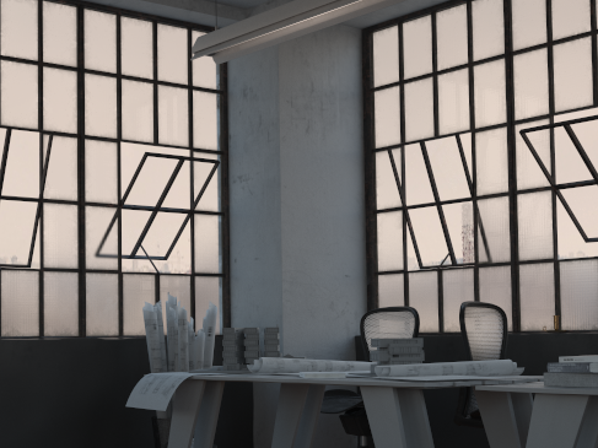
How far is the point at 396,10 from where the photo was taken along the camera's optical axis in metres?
7.81

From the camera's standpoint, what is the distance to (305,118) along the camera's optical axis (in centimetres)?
778

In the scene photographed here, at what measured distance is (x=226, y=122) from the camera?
8.03 m

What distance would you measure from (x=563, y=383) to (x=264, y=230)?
3690 millimetres

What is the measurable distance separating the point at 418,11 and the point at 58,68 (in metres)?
2.55

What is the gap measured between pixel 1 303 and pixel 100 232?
2.89ft

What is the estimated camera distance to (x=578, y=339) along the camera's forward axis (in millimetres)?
6590

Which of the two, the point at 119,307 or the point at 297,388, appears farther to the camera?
the point at 119,307

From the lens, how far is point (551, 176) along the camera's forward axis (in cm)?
691

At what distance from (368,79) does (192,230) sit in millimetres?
1729

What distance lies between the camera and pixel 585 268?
6771mm

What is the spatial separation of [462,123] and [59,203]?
2.75m

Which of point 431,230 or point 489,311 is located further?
point 431,230

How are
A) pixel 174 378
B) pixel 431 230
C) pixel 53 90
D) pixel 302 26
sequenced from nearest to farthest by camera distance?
pixel 174 378 < pixel 302 26 < pixel 53 90 < pixel 431 230

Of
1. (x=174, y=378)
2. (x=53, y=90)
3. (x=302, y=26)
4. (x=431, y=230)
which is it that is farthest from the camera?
(x=431, y=230)

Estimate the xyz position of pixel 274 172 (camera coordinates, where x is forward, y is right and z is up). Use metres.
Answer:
(7.62, -0.17, 0.36)

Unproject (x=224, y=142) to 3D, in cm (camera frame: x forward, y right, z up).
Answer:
(801, -55, 59)

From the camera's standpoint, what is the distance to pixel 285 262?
753 cm

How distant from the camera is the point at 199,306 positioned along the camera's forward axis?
7.75 meters

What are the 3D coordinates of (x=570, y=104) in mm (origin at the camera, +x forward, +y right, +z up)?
(6923, 1644, 722)

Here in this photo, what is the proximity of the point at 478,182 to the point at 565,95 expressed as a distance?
2.67ft

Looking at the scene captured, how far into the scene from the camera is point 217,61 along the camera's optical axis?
6718 millimetres

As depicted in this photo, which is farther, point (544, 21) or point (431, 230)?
point (431, 230)
